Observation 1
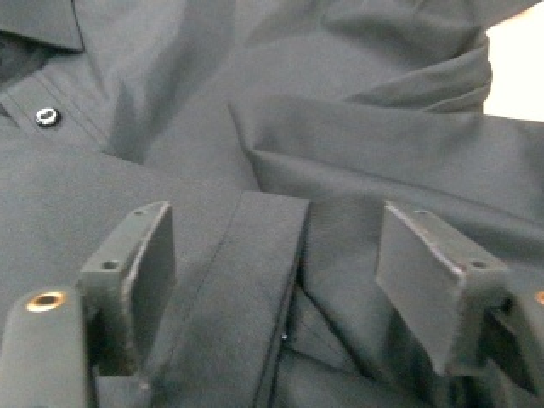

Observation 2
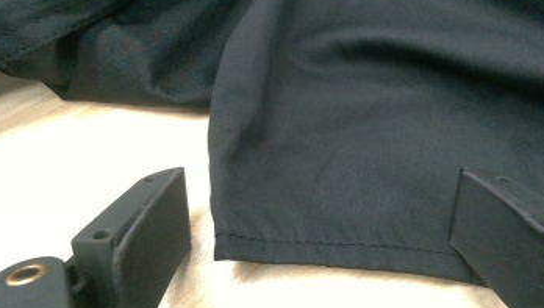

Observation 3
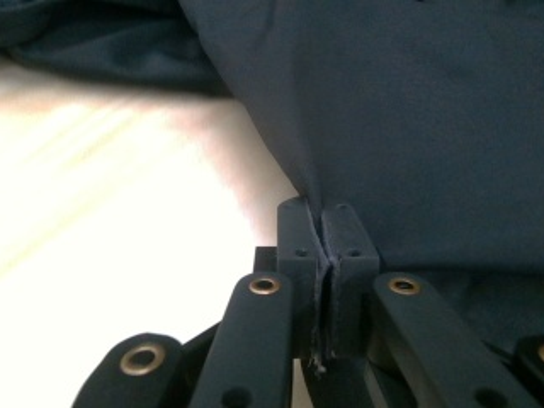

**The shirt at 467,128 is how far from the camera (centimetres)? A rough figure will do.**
16 cm

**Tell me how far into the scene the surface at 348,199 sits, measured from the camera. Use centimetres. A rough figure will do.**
12 cm

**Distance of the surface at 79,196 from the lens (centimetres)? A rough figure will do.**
14 cm

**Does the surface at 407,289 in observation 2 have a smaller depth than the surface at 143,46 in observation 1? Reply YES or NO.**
YES

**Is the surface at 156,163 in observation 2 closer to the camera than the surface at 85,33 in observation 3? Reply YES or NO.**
YES

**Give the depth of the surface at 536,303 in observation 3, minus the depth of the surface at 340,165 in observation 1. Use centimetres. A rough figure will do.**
-4 cm

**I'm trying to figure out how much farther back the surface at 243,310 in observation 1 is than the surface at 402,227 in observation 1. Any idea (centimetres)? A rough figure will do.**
2 cm

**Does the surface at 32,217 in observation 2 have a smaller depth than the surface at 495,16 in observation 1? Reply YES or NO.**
YES

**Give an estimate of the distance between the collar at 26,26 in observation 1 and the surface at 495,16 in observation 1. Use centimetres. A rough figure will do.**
28 cm

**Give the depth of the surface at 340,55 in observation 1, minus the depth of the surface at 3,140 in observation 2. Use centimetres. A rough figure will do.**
8 cm

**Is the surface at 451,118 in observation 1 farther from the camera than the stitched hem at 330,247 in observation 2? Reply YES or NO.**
YES

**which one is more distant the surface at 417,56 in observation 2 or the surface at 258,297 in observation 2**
the surface at 417,56 in observation 2

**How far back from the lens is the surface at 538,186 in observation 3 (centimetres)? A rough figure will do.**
14 cm

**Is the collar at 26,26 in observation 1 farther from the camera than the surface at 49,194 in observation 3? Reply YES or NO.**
YES

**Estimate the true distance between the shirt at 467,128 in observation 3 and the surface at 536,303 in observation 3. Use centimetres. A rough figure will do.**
8 cm

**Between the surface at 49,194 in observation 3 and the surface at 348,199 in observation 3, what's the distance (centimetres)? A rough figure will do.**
11 cm

